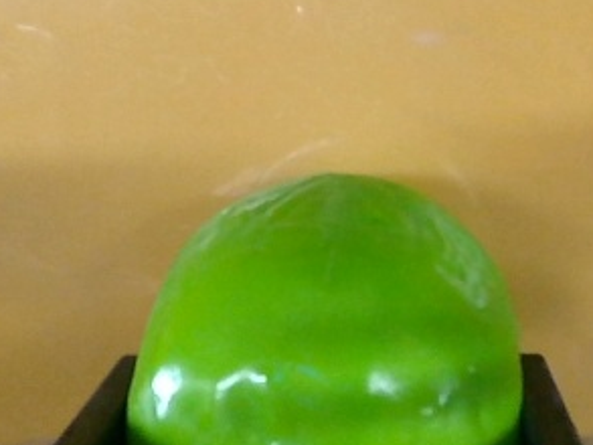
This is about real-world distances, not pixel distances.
line length the spot at pixel (x=205, y=332) to the spot at pixel (x=316, y=326): 18 mm
camera range to the spot at pixel (x=233, y=96): 181 mm
estimated 3D distance, the spot at pixel (x=537, y=191) to the spot at pixel (x=401, y=87): 39 mm
distance from camera to the spot at pixel (x=318, y=27): 174 mm
farther from camera (the spot at pixel (x=316, y=326) vs the spot at pixel (x=401, y=87)): the spot at pixel (x=401, y=87)
the spot at pixel (x=205, y=332) vs the spot at pixel (x=73, y=85) nearer: the spot at pixel (x=205, y=332)
estimated depth of the spot at pixel (x=537, y=191): 176 mm
